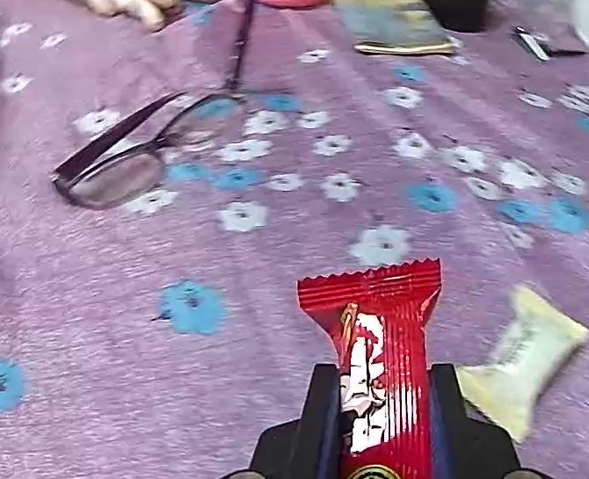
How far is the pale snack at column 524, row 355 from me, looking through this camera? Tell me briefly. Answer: The z-distance from the camera to the pale snack at column 524, row 355 is 193 mm.
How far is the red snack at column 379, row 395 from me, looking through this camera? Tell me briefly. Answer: The z-distance from the camera to the red snack at column 379, row 395 is 109 mm.
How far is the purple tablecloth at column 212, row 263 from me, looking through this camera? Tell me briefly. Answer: The z-distance from the camera to the purple tablecloth at column 212, row 263 is 228 mm.
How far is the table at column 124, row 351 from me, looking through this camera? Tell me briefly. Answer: The z-distance from the camera to the table at column 124, row 351 is 196 mm.
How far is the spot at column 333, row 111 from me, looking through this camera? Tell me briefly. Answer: The z-distance from the camera to the spot at column 333, row 111 is 317 mm.
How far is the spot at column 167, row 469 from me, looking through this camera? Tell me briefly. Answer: The z-distance from the camera to the spot at column 167, row 469 is 164 mm.
